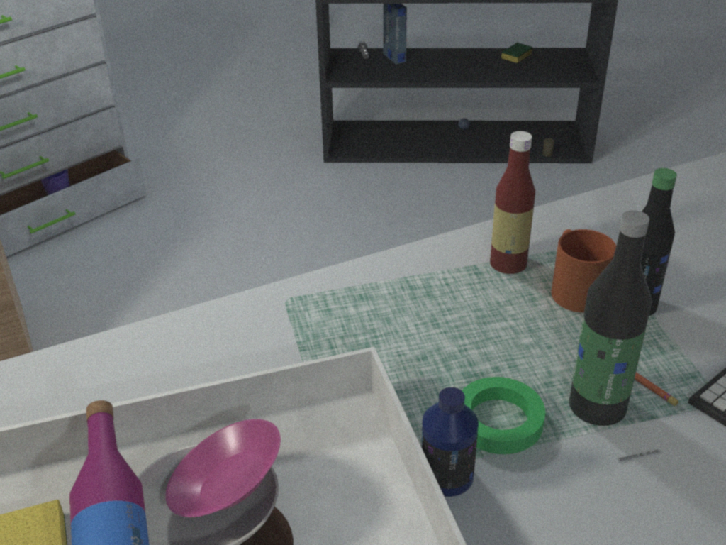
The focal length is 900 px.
More than 25 inches between the camera and the bottle located at (x=451, y=441)? Write 1 for yes and 0 for no. 1
the depth at the plate located at (x=223, y=468) in inches? 41.6 inches.
Is the mug located at (x=578, y=272) in front of the spot at pixel (x=101, y=543), as seen from the camera? Write 1 for yes and 0 for no. 0
How much is the distance from the mug located at (x=578, y=272) to the bottle located at (x=451, y=441) in inches? 15.9 inches.
Is the spot at pixel (x=472, y=428) nearer to the point the photo was taken from than the spot at pixel (x=222, y=336)? Write 1 for yes and 0 for no. 1
distance from camera to the spot at pixel (x=693, y=89) in inches? 132.6 inches.
